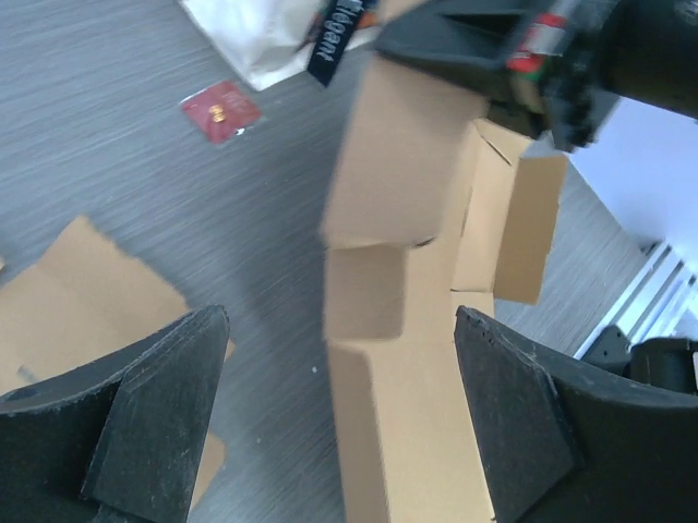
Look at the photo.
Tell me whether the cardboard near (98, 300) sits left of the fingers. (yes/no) yes
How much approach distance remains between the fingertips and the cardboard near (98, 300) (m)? around 0.128 metres
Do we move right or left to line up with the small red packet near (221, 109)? left
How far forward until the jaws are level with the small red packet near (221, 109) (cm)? around 35.2 centimetres
